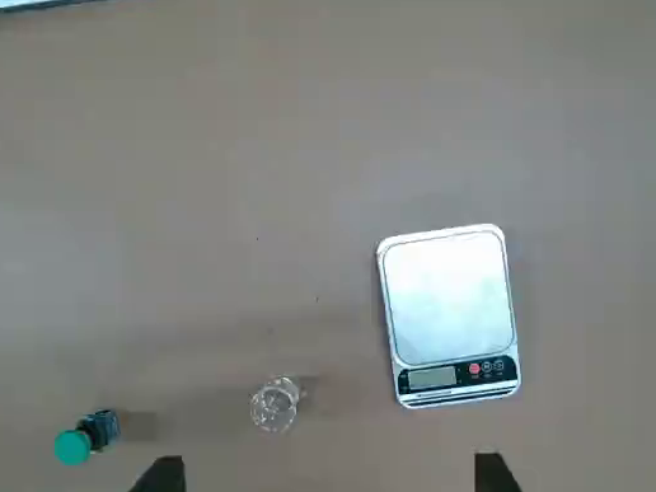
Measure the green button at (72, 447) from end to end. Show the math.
Physical size ≈ 3.9 cm
Endpoints: (55, 447), (90, 447)
Size in the image = 90 - 55 = 35 px
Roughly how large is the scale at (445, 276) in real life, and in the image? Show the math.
Physical size ≈ 20.7 cm
Endpoints: (438, 230), (461, 402)
Size in the image = √((461 - 438)² + (402 - 230)²) = 174 px
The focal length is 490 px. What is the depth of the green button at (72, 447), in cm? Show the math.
Distance from the camera = focal length · physical size / size in the image = 490 · 3.9 / 35 = 54.6 cm
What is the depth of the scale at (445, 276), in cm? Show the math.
Distance from the camera = focal length · physical size / size in the image = 490 · 20.7 / 174 = 58.3 cm
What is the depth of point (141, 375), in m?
0.60
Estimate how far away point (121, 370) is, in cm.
60.0
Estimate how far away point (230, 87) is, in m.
0.58
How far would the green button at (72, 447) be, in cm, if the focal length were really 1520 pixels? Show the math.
Distance from the camera = focal length · physical size / size in the image = 1520 · 3.9 / 35 = 169.4 cm
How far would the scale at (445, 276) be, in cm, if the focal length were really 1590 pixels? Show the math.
Distance from the camera = focal length · physical size / size in the image = 1590 · 20.7 / 174 = 189.2 cm
